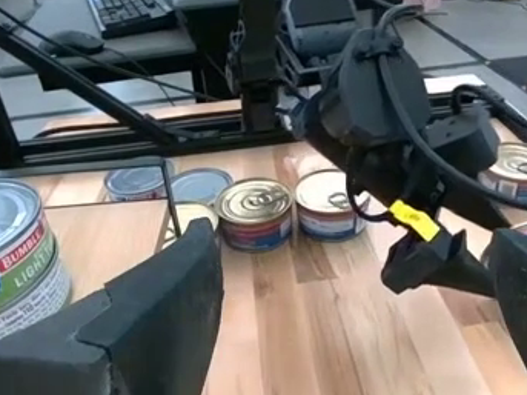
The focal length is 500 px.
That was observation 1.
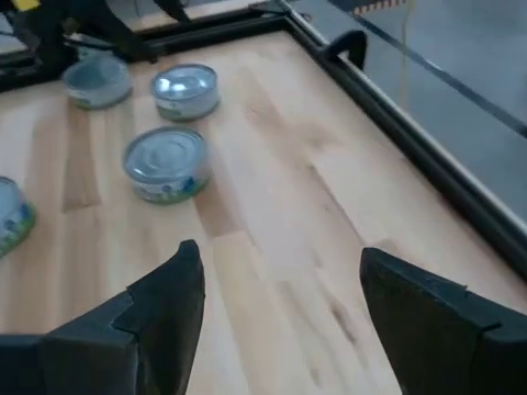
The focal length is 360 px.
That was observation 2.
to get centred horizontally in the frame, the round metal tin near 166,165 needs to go right.
